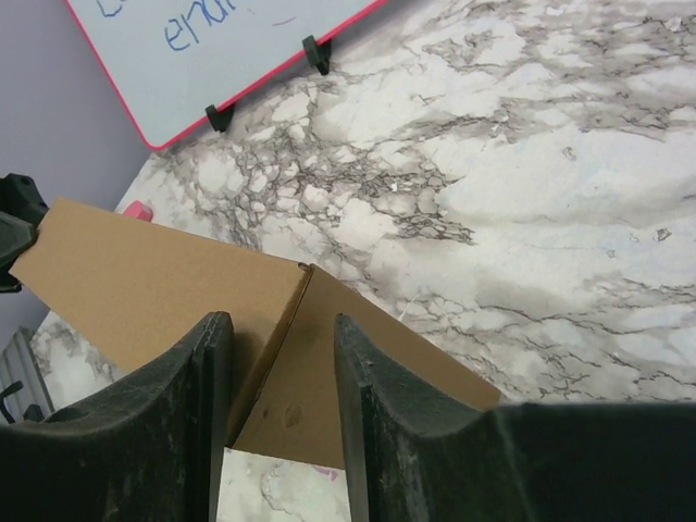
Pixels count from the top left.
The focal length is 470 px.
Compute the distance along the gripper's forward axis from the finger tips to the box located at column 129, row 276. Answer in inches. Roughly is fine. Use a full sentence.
To be level with the box located at column 129, row 276, the gripper must still advance 2 in.
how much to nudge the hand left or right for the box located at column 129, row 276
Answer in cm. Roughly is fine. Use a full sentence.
The side-to-side move that centers the gripper on the box located at column 129, row 276 is 7 cm to the left.
